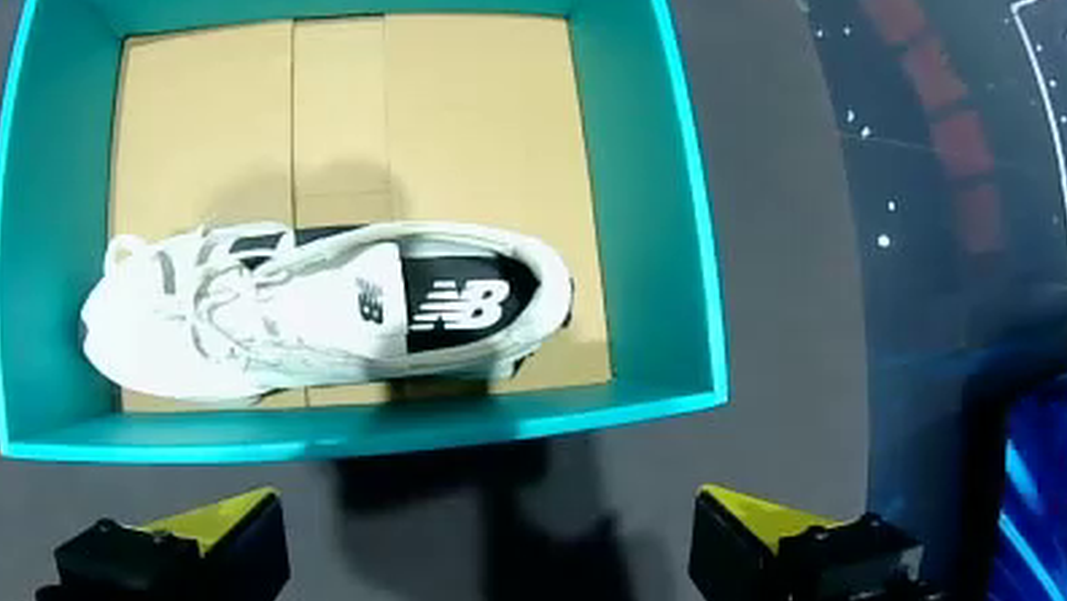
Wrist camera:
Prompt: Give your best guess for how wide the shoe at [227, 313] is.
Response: About 7.5 cm.

